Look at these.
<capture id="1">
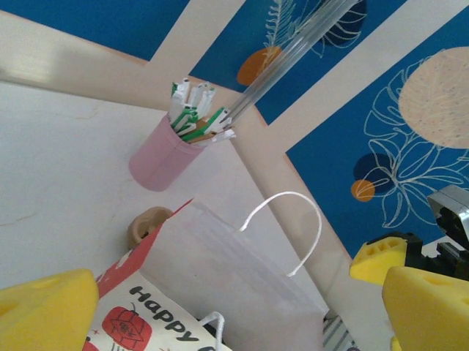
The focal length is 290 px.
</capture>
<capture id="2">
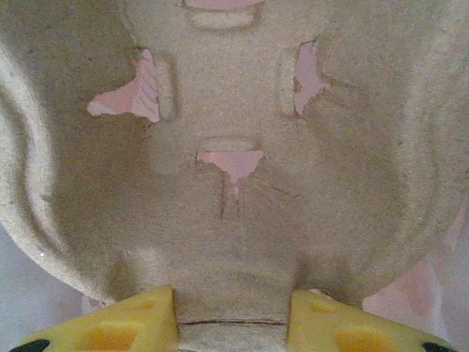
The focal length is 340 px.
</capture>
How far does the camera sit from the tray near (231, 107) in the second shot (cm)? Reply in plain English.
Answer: From where the picture was taken, the tray near (231, 107) in the second shot is about 9.8 cm away.
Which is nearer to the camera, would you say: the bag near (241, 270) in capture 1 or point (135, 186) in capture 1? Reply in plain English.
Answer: Between the bag near (241, 270) in capture 1 and point (135, 186) in capture 1, the one that comes first in depth is the bag near (241, 270) in capture 1.
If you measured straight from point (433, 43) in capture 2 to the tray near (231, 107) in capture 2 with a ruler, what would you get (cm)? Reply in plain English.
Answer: The tray near (231, 107) in capture 2 lies at a distance from point (433, 43) in capture 2 of about 5.1 cm.
